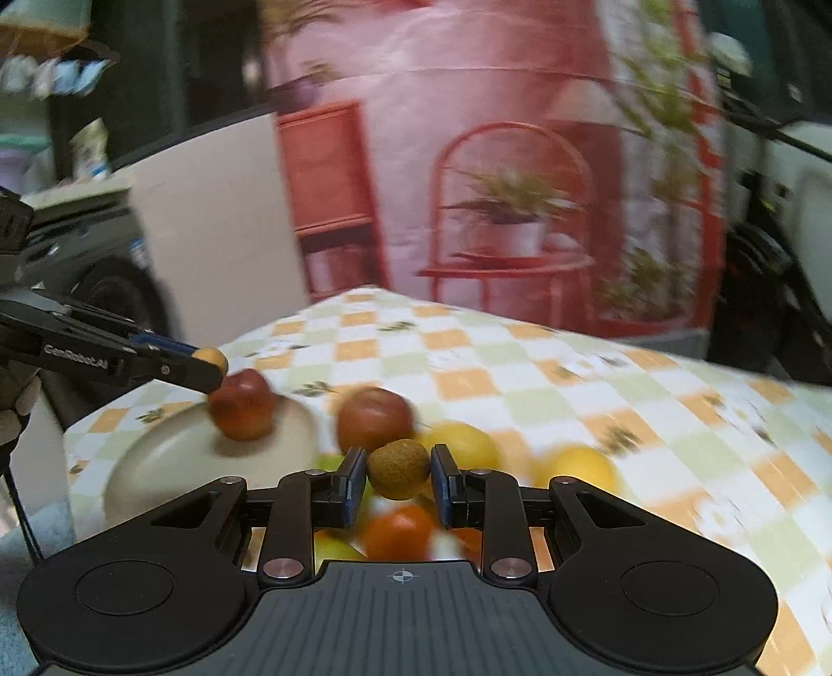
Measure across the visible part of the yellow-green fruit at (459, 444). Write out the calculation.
Real span ≈ 5.0 cm
Opposite edges: (429, 429), (500, 464)
Apparent span = sqrt((500 - 429)^2 + (464 - 429)^2) = 79 px
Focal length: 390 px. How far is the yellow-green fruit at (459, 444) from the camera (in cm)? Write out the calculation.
Distance from the camera = focal length * real span / apparent span = 390 * 5.0 / 79 = 24.7 cm
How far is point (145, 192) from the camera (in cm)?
106.5
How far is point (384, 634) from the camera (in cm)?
4.3
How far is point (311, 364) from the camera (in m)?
0.464
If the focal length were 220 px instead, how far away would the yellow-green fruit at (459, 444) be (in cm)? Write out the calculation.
Distance from the camera = focal length * real span / apparent span = 220 * 5.0 / 79 = 13.9 cm
